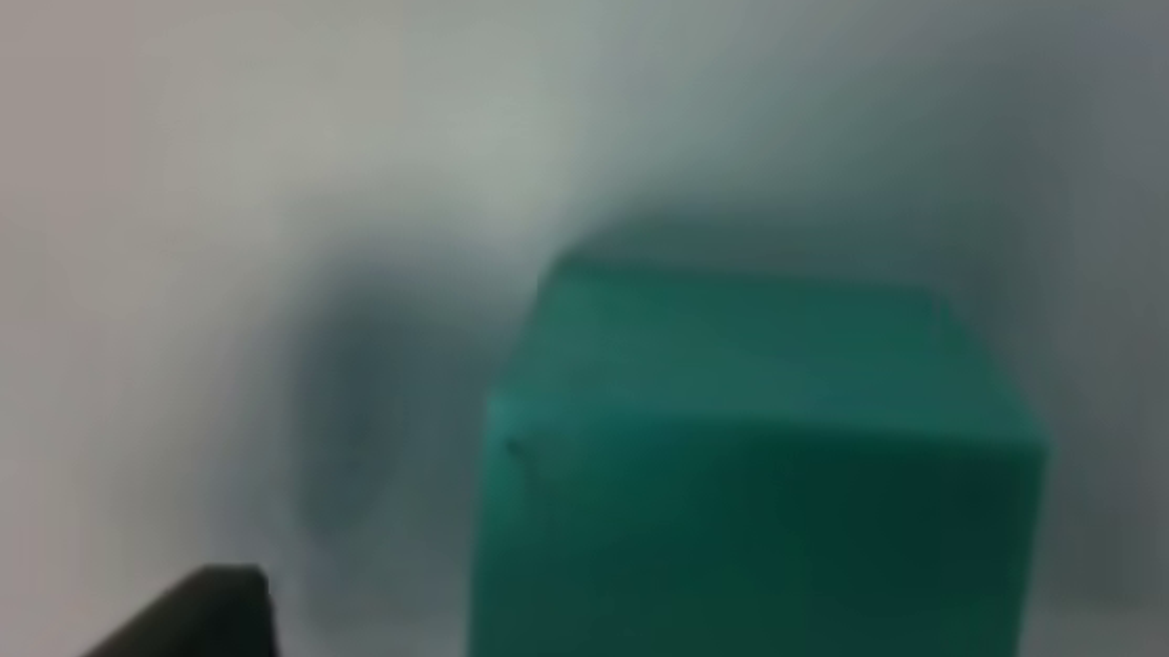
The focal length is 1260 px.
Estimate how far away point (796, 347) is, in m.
0.116
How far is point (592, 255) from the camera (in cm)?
13.0
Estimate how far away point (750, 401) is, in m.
0.103
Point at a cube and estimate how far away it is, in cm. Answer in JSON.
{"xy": [758, 523], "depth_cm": 10.1}
